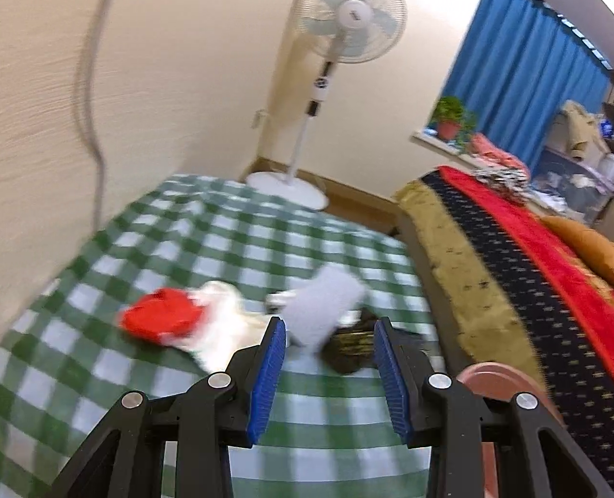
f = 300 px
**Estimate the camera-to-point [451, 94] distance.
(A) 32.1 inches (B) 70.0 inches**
B

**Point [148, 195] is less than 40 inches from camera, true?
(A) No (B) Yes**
B

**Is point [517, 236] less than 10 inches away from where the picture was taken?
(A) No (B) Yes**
A

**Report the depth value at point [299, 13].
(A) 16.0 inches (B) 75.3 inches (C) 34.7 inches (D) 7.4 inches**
C

